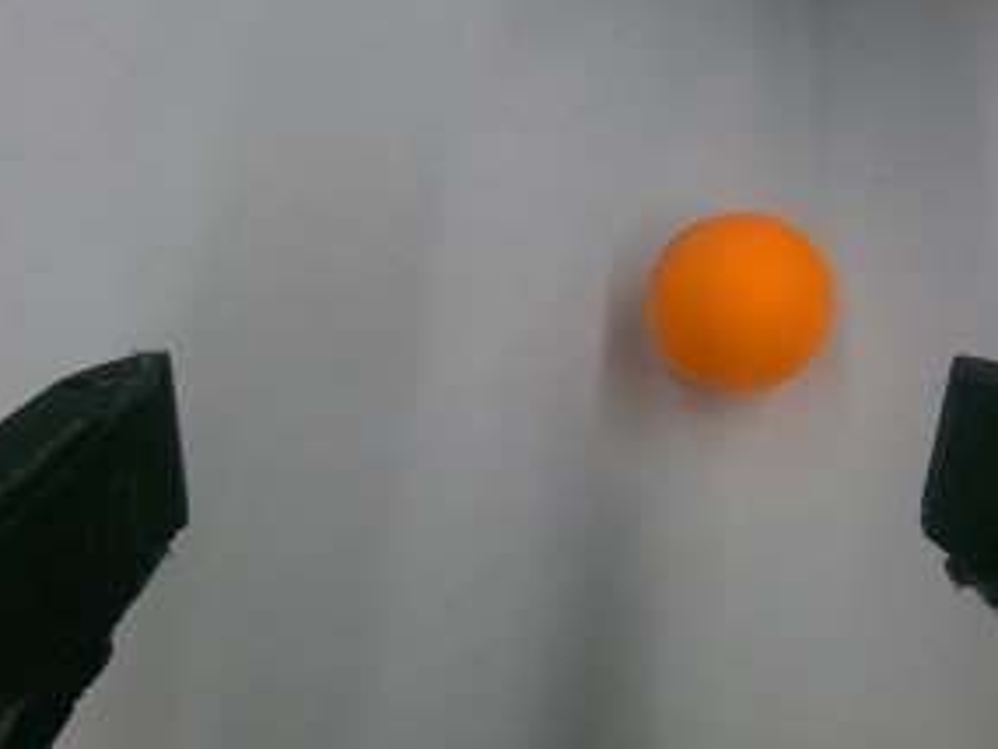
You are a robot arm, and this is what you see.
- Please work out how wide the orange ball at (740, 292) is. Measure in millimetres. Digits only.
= 38
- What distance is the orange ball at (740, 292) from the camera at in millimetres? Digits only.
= 154
